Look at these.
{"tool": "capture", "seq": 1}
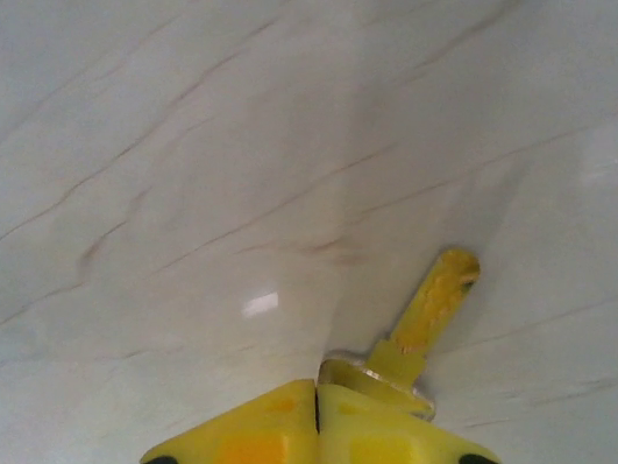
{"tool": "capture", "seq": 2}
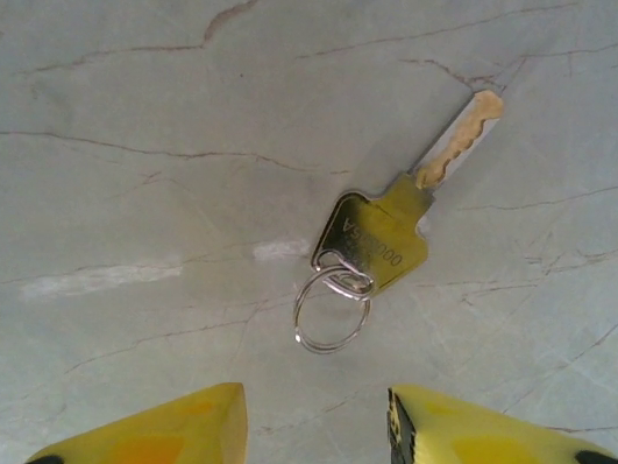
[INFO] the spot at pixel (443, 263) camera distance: 11 cm
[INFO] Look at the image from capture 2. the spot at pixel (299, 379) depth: 12 cm
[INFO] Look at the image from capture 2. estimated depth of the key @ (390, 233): 10 cm
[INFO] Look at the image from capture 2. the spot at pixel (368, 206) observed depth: 10 cm
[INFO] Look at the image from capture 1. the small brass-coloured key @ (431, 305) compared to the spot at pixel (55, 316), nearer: the small brass-coloured key @ (431, 305)
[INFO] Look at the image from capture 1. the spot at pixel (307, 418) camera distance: 7 cm
